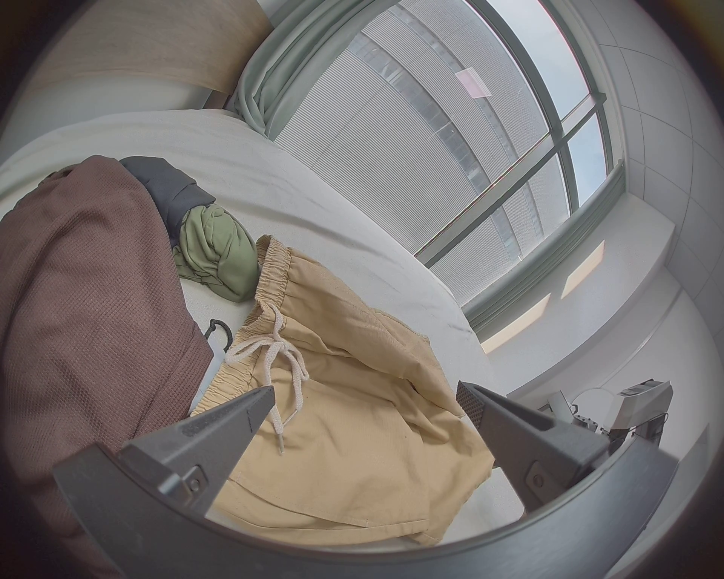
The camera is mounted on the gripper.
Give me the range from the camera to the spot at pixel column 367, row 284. around 0.475 meters
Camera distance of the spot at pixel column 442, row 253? around 1.410 meters
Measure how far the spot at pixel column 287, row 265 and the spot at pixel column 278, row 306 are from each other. around 0.047 meters
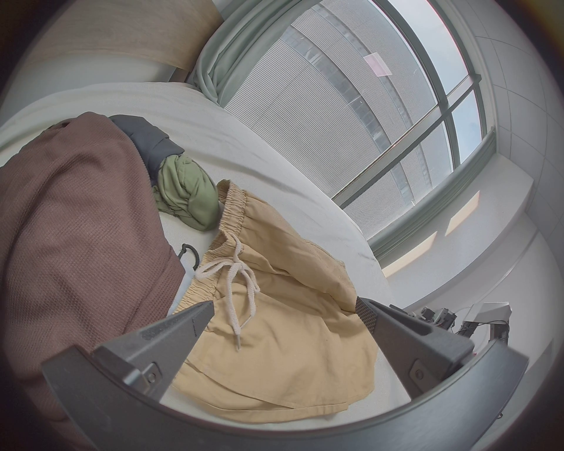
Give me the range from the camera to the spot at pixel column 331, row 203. around 1.168 meters
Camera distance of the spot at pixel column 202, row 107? around 0.544 meters
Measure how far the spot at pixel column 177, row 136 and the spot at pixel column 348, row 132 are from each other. around 1.278 meters
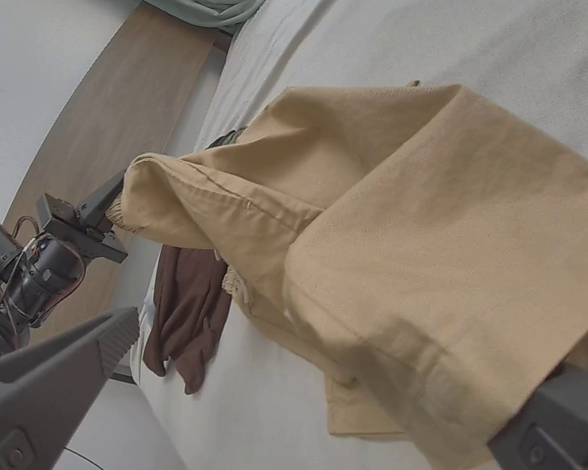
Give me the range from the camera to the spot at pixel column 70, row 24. around 0.786 meters
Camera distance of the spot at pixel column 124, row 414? around 0.704 meters
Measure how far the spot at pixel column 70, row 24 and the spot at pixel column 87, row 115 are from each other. around 0.459 meters
